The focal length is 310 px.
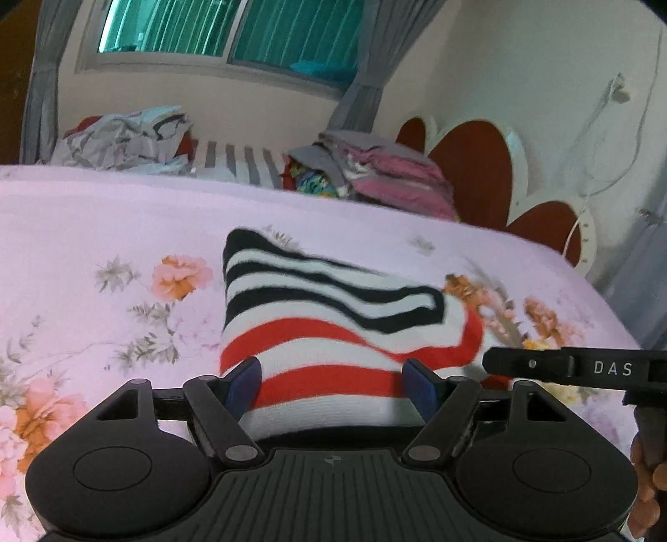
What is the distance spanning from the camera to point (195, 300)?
0.236 meters

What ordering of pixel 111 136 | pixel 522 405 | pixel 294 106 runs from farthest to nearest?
pixel 294 106
pixel 111 136
pixel 522 405

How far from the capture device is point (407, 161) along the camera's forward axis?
103.5 centimetres

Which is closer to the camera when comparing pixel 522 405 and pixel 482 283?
pixel 522 405

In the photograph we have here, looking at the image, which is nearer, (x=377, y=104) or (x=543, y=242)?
(x=543, y=242)

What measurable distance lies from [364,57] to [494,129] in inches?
33.30

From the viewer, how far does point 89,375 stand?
15.0 centimetres

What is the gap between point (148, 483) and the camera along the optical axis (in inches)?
1.76

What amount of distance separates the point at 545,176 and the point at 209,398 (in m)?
1.353

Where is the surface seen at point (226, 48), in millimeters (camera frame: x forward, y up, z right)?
(1213, 1291, -582)

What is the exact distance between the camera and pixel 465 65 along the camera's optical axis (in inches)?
51.49

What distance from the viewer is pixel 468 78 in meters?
1.300

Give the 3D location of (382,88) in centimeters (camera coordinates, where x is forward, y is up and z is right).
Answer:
(152.3, 117.7, 27.6)

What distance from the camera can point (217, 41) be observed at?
1.186 metres

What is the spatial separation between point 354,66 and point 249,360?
1.955 metres

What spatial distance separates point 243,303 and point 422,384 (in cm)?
12.6

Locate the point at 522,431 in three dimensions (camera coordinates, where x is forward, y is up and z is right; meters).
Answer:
(0.061, -0.035, 0.047)

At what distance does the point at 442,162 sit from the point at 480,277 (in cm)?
115.4

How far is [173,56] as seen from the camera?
1107mm

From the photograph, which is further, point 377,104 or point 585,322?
point 377,104

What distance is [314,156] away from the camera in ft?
3.813

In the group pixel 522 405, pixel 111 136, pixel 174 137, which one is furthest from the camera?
pixel 174 137

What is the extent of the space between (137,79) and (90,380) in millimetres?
1727
